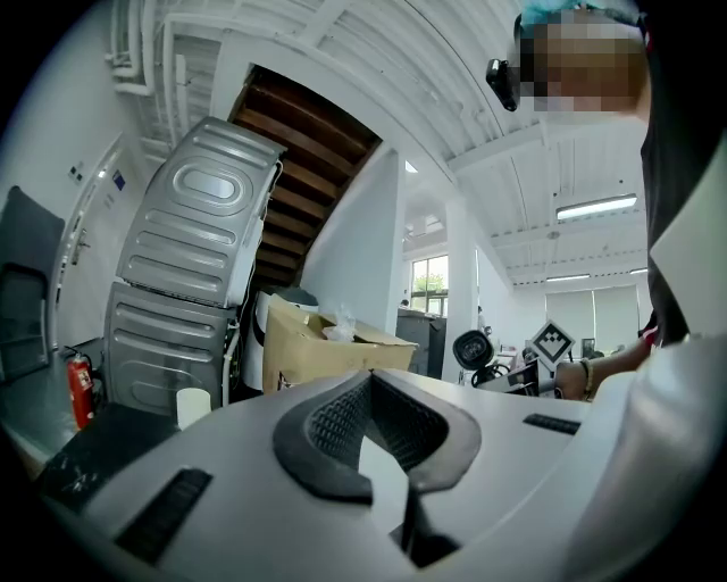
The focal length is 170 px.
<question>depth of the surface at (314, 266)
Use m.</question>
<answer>2.18 metres</answer>
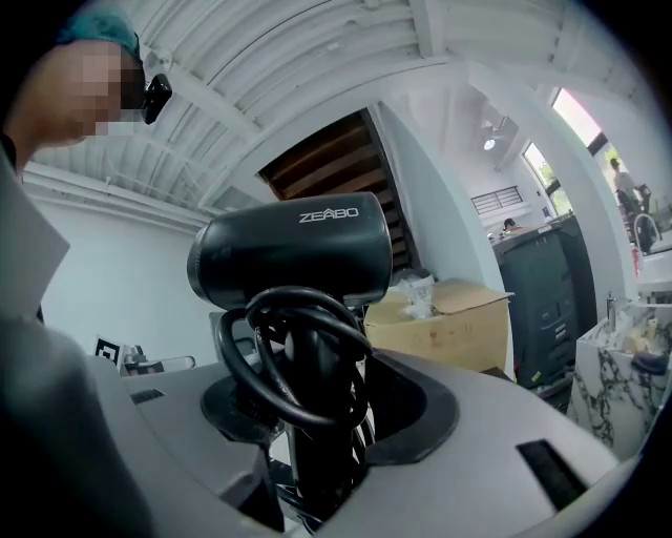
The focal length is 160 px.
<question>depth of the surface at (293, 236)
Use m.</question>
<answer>0.09 metres</answer>
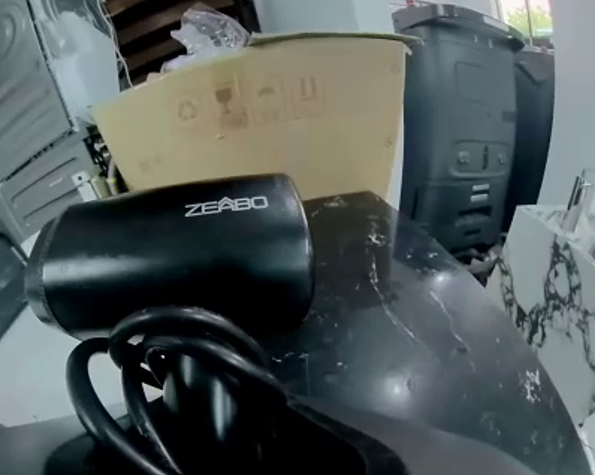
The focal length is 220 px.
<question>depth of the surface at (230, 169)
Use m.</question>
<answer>0.38 metres</answer>
